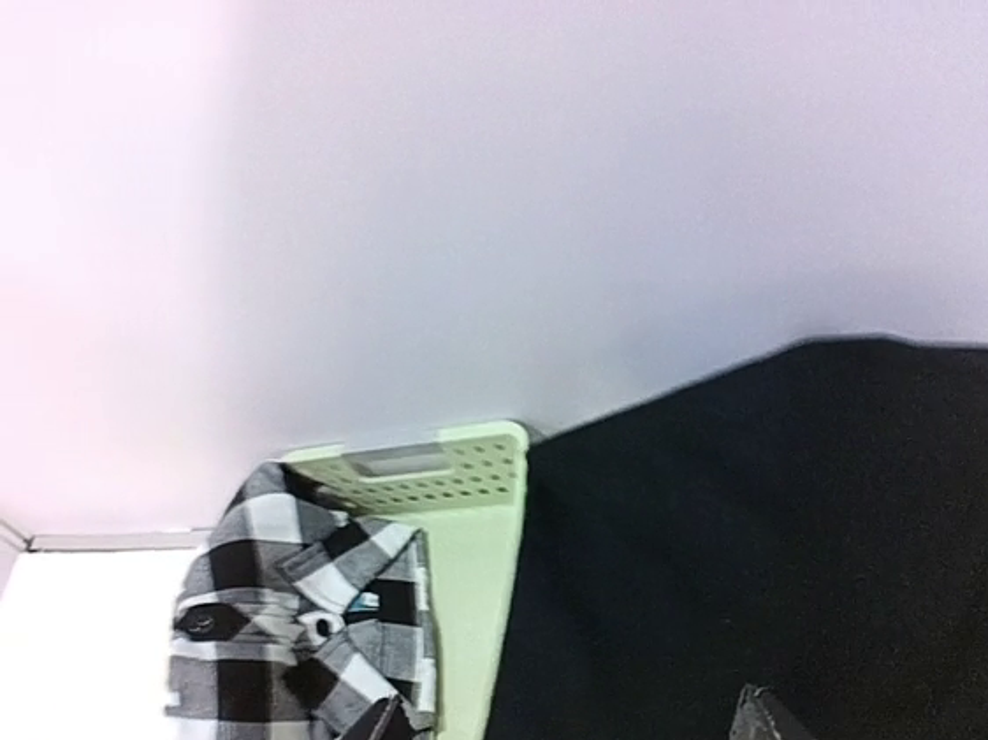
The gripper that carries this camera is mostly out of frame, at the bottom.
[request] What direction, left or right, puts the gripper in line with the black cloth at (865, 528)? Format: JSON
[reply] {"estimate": "right"}
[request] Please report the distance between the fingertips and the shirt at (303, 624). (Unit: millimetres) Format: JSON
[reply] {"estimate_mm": 331}
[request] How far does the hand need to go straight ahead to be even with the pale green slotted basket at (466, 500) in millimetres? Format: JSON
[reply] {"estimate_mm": 319}
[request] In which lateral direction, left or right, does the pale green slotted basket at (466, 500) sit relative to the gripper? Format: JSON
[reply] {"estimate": "left"}
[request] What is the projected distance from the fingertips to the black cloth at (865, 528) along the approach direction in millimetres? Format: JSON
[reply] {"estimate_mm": 89}
